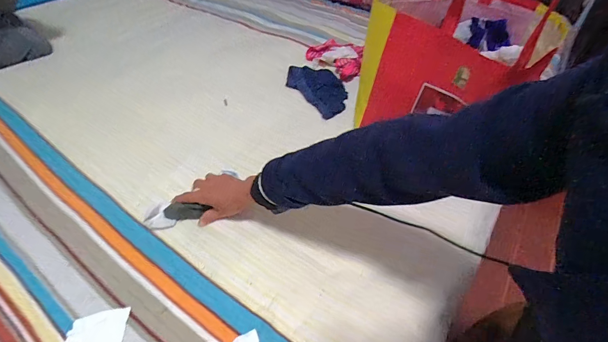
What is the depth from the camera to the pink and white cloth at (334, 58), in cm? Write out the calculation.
Edge pixels: (305, 53), (361, 65)
Actual size across the view ≈ 17.0 cm
Size in the image = √((361 - 305)² + (65 - 53)²) = 57 px
Focal length ≈ 320 px
Distance from the camera = focal length × actual size / size in the image = 320 × 17.0 / 57 = 95.4 cm
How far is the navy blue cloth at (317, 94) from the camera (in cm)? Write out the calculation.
Edge pixels: (290, 66), (342, 111)
Actual size across the view ≈ 18.8 cm
Size in the image = √((342 - 290)² + (111 - 66)²) = 69 px
Distance from the camera = focal length × actual size / size in the image = 320 × 18.8 / 69 = 87.2 cm
